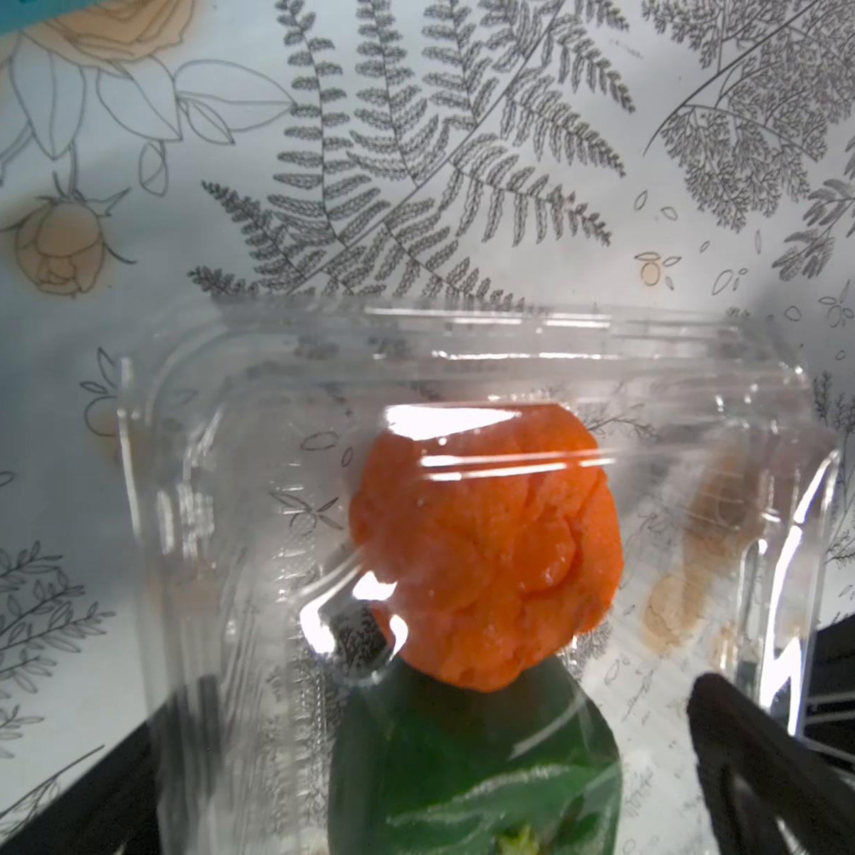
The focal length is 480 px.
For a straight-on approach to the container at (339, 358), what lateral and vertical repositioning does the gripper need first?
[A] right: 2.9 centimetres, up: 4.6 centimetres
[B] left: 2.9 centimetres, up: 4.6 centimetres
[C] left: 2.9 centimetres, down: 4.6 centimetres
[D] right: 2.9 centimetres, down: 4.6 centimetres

B

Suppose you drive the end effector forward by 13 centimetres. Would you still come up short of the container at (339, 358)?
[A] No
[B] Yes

A

